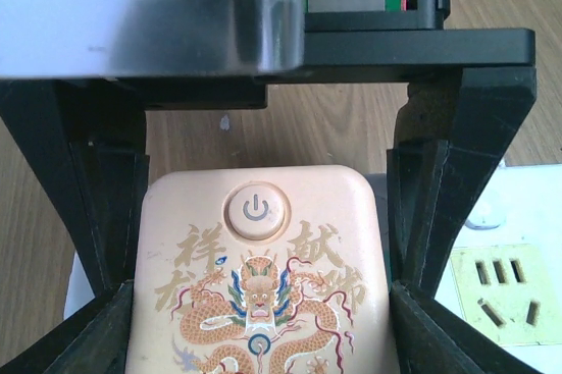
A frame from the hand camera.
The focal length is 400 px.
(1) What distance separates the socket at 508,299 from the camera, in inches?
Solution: 5.4 in
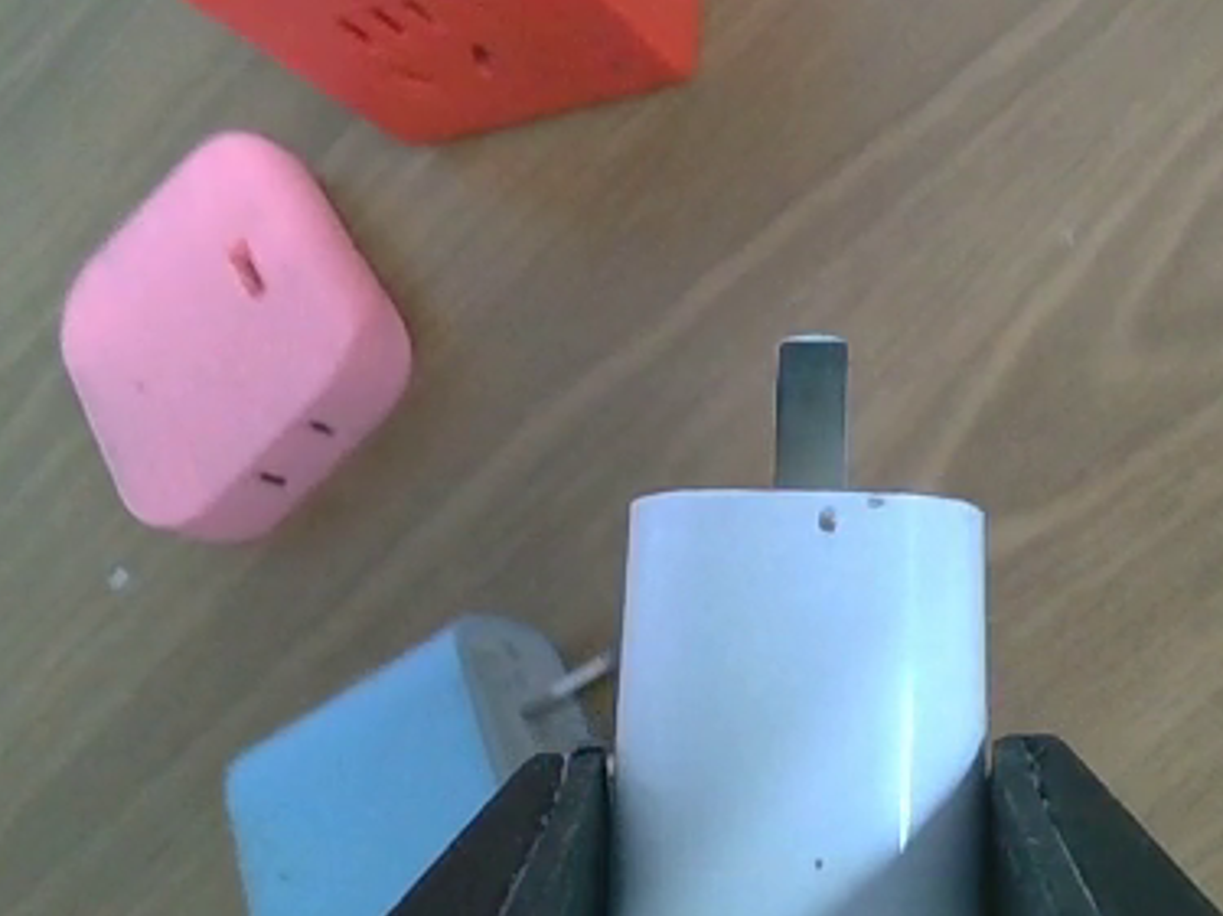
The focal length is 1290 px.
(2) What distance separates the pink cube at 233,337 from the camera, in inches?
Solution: 8.6 in
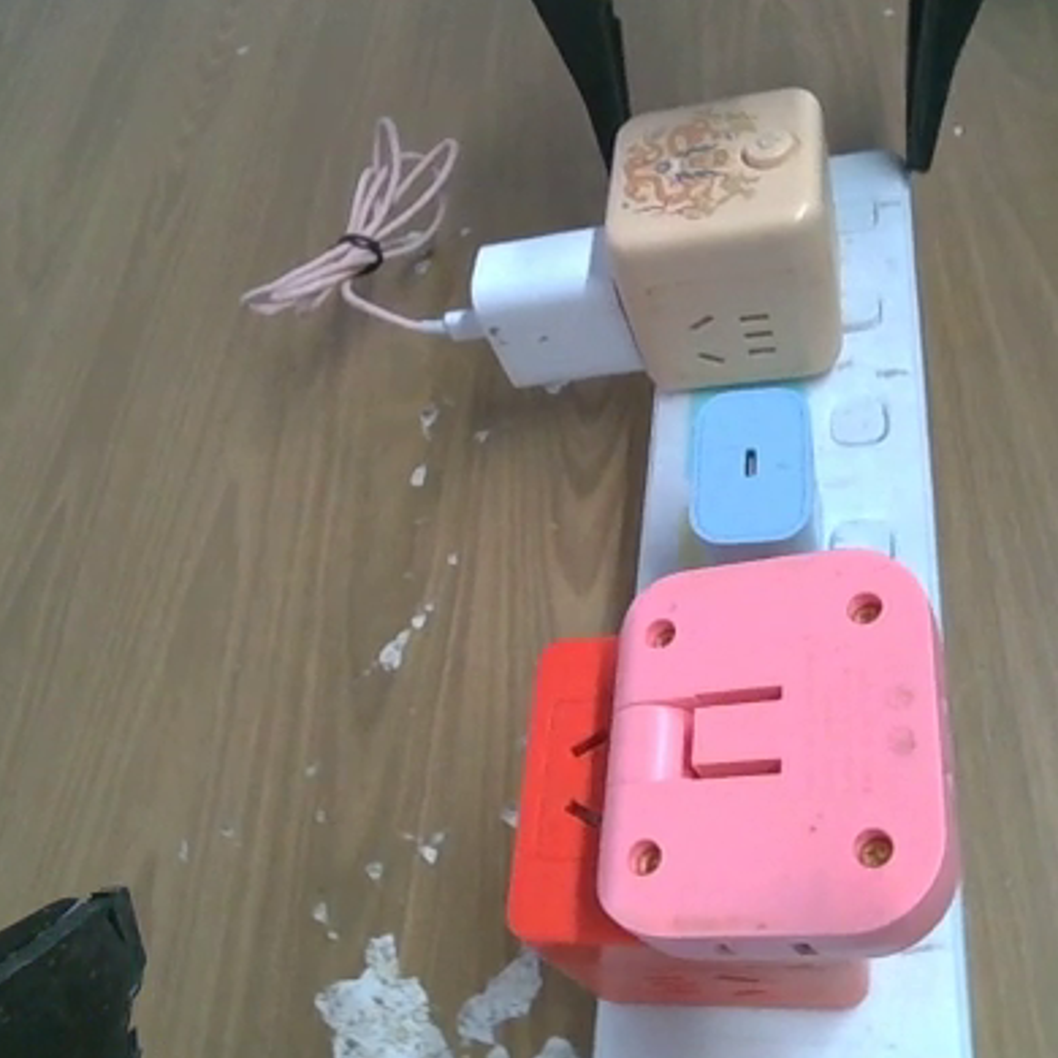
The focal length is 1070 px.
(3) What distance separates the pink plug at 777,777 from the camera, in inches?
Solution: 6.5 in
